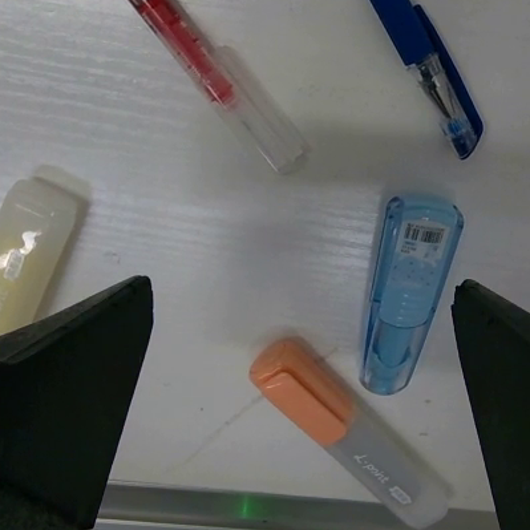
- Measured side to side, is the orange-capped marker at pixel (350, 428) larger than 53 millimetres? Return a boolean.
- false
- So how far away from us is the blue marker at pixel (412, 291) in this picture? Answer in a sentence.
- From where the picture was taken, the blue marker at pixel (412, 291) is about 188 millimetres away.
- I'd like the distance from the camera to the red pen at pixel (183, 41). Answer in a sentence.
- The image puts the red pen at pixel (183, 41) at a depth of 159 millimetres.
- The metal rail and the yellow marker at pixel (19, 257): which one is nearer to the camera? Answer in a sentence.
- Comparing how far the metal rail and the yellow marker at pixel (19, 257) are from the camera, the nearer is the yellow marker.
- Which one is farther, camera-wise: the orange-capped marker at pixel (350, 428) or the blue pen at pixel (409, 28)? Answer in a sentence.
- Of the two, the orange-capped marker at pixel (350, 428) and the blue pen at pixel (409, 28), the farther is the orange-capped marker.
